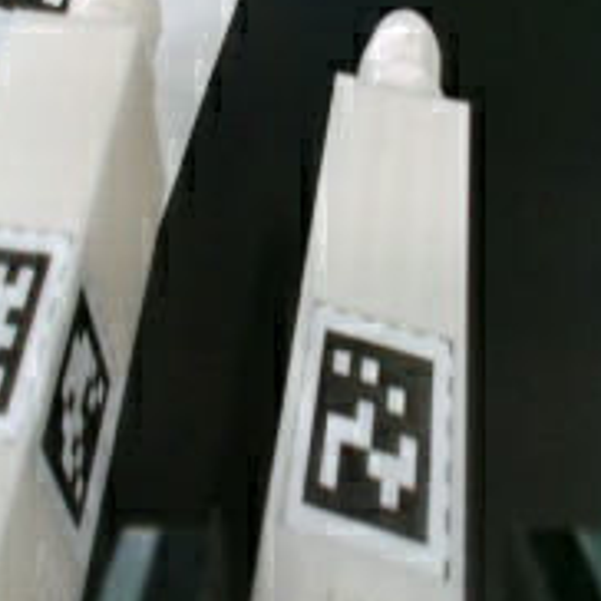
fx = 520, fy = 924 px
What's the range from the camera to the spot at (x=37, y=487)? Reply in plain English. I'd say 3.6in.
How far is it from the spot at (x=579, y=94) over to the spot at (x=259, y=533)? Reply in plain English. About 5.1in, straight-line.
Hey, which is nearer the camera, the spot at (x=259, y=533) or the spot at (x=579, y=94)? Reply in plain English. The closer one is the spot at (x=259, y=533).
